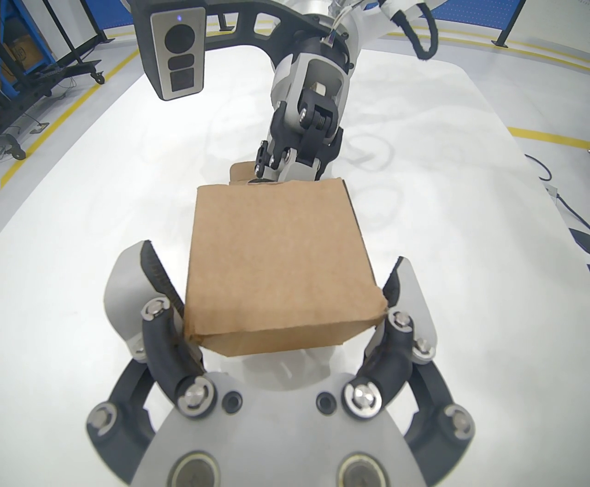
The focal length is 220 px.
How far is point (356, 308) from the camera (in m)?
0.084
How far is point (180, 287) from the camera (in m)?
0.174
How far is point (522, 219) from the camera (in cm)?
21.2
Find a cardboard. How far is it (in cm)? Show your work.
Location: (281, 274)
Edges: (189, 264), (364, 247)
Size in the image = sqrt((364 - 189)^2 + (264 - 247)^2) = 176 px
Physical size: about 7.7 cm
Depth = focal length * physical size / size in the image = 220 * 7.7 / 176 = 9.6 cm
